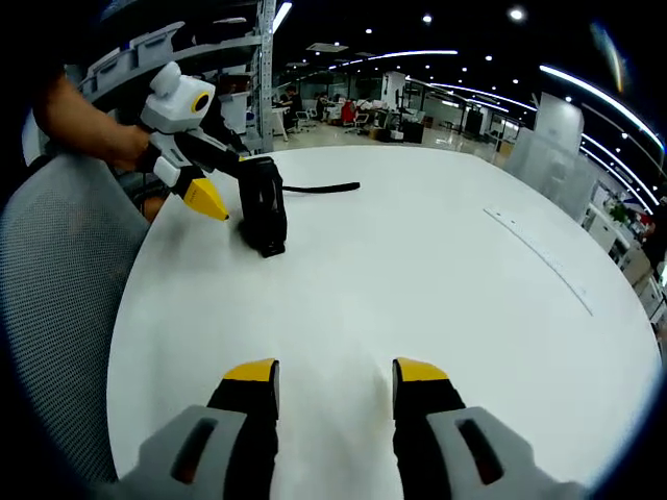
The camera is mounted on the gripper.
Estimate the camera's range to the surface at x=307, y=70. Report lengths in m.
4.44 m
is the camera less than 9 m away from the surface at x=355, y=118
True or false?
true
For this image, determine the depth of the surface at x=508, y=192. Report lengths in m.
0.47 m
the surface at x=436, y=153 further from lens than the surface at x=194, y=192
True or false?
true
